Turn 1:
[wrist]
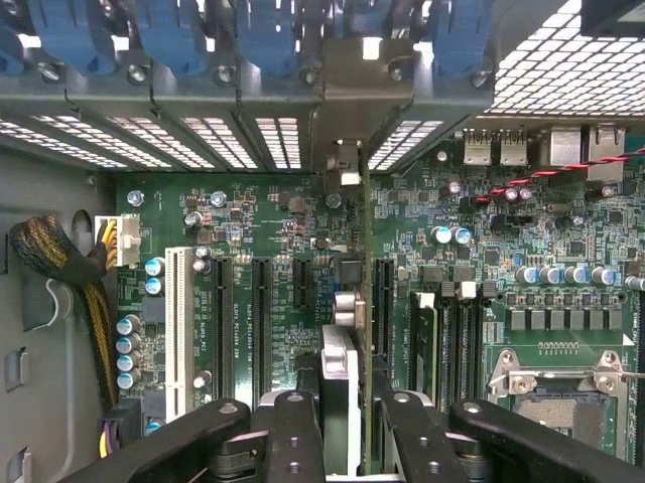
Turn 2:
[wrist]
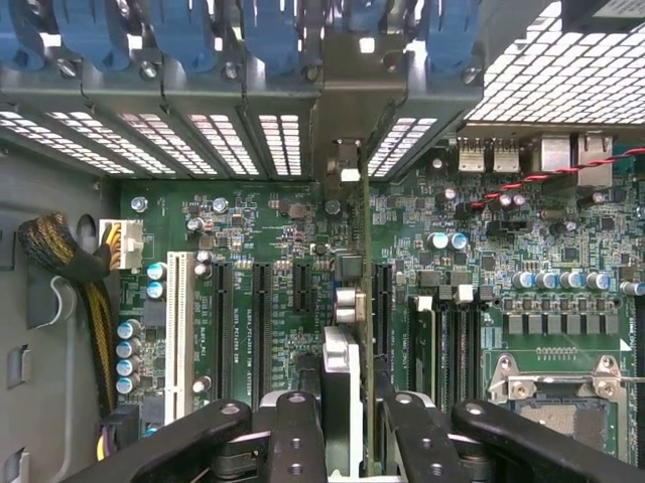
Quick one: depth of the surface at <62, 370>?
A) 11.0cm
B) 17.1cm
B)
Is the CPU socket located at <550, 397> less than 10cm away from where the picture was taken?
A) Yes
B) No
B)
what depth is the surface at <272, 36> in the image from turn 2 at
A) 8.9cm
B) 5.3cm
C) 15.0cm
A)
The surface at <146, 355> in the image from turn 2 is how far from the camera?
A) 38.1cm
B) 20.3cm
B)
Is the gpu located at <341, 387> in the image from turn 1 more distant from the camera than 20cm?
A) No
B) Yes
A)
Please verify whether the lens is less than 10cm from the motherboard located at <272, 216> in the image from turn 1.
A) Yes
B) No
B)
